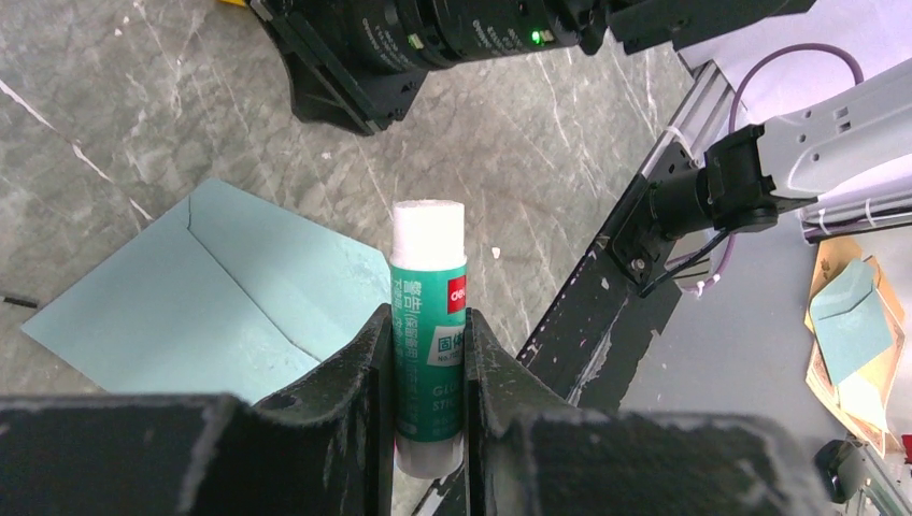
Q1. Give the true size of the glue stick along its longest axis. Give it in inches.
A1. 3 in

